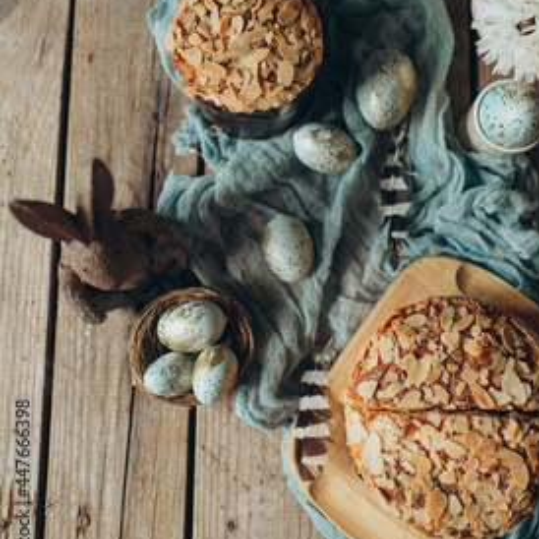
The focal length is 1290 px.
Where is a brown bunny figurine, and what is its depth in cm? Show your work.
Pixel: (103, 246)
Edge pixels: (10, 203), (160, 272)
Apparent span = sqrt((160 - 10)^2 + (272 - 203)^2) = 165 px
Actual span ≈ 11.6 cm
Distance = focal length * actual span / apparent span = 1290 * 11.6 / 165 = 90.7 cm
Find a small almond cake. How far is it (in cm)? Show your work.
Pixel: (455, 418)
Edge pixels: (431, 298), (480, 538)
Apparent span = sqrt((480 - 431)^2 + (538 - 298)^2) = 245 px
Actual span ≈ 17.3 cm
Distance = focal length * actual span / apparent span = 1290 * 17.3 / 245 = 91.1 cm
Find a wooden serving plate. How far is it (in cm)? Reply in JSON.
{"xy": [339, 465], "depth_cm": 98.0}
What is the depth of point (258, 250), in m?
1.020
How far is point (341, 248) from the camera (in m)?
1.024
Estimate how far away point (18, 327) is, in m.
1.048
